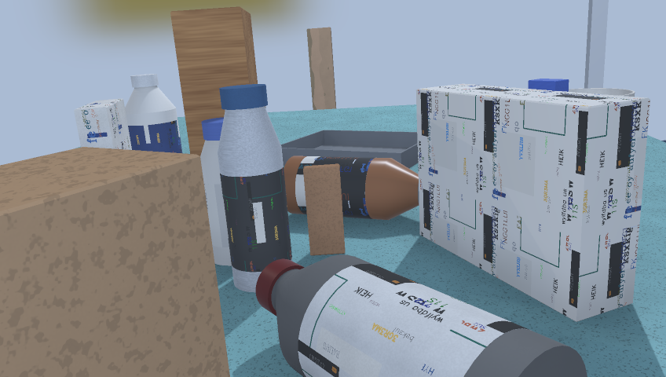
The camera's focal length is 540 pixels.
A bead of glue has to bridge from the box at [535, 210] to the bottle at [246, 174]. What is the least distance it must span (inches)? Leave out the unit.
5
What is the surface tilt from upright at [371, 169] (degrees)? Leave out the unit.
53
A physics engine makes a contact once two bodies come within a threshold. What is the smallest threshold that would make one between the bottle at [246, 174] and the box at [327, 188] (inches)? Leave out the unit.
1
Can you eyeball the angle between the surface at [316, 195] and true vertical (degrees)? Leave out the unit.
0
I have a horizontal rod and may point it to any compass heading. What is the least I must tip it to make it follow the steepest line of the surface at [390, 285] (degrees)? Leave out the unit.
1
